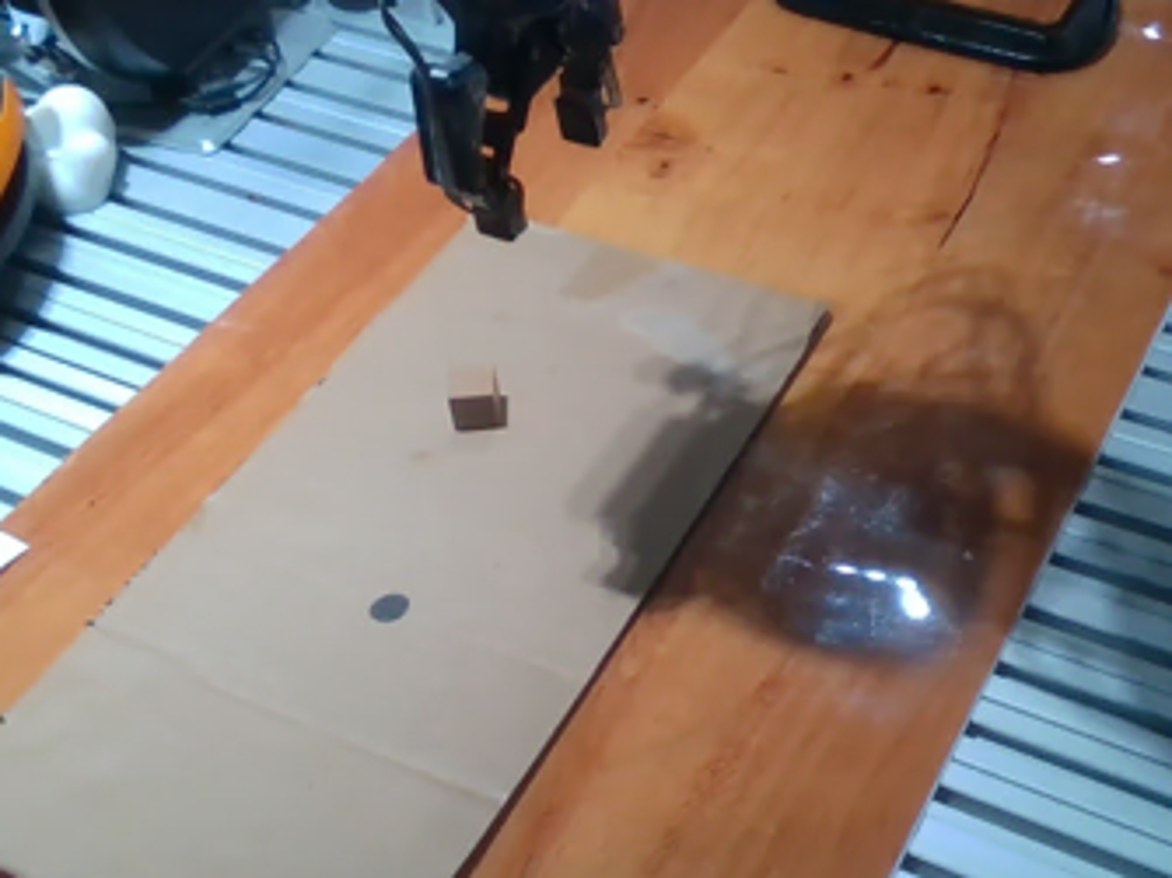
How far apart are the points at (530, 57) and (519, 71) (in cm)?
0.8
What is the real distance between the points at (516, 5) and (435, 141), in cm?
7.4
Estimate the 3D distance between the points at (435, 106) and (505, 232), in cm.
8.8
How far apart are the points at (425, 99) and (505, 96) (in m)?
0.046
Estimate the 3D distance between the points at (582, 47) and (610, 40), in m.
0.038
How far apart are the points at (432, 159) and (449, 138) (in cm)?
1.9
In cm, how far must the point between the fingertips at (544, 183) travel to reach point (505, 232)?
4.9
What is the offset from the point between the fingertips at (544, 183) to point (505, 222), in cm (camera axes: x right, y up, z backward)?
-1.4, -2.7, 3.9
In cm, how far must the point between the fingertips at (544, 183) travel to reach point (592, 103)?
5.0
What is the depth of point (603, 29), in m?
0.836
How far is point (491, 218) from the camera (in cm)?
80.0
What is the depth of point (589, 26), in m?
0.845
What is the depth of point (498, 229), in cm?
80.7
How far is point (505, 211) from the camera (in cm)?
80.2
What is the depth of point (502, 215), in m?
0.805
